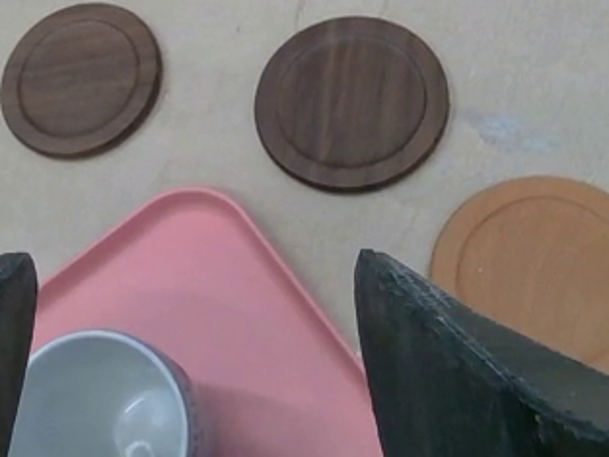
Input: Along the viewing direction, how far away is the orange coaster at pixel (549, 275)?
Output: ~32.9cm.
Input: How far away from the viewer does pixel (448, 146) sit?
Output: ~35.5cm.
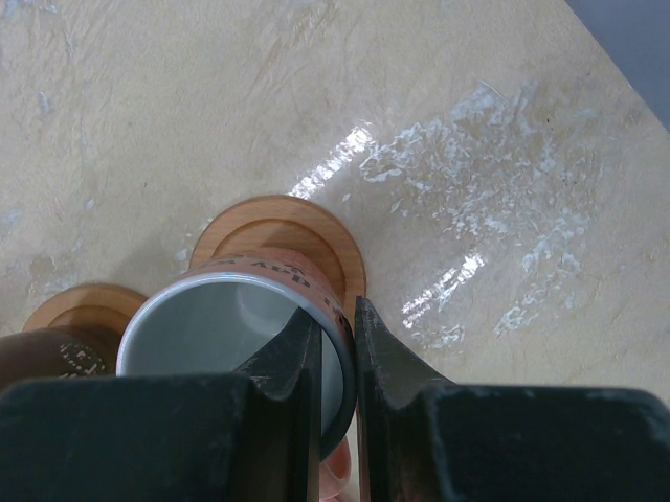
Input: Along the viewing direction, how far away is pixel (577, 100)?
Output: ~19.5cm.
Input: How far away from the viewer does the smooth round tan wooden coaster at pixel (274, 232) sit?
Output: ~20.2cm.
